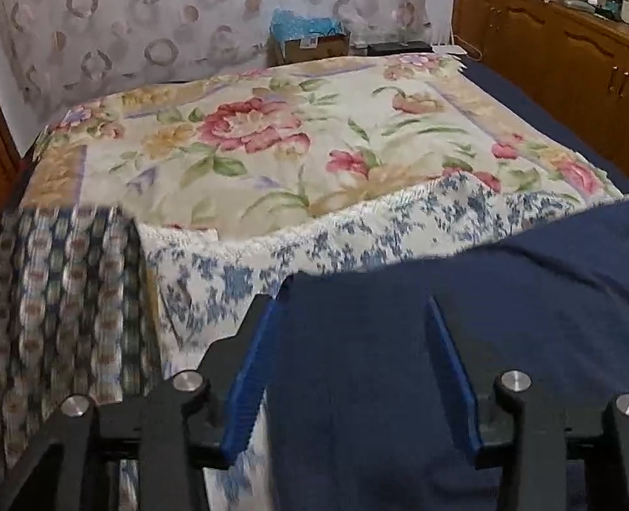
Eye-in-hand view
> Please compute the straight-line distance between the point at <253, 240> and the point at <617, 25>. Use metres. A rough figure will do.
Around 1.60 metres, point to point.
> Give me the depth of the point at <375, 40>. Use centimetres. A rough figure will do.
Maybe 181 centimetres.
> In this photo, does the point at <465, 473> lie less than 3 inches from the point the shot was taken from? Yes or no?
No.
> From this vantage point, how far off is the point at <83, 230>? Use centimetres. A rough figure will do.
It's 20 centimetres away.
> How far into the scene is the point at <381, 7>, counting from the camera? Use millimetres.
1685 millimetres.
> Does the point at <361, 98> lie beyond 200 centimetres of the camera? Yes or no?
No.
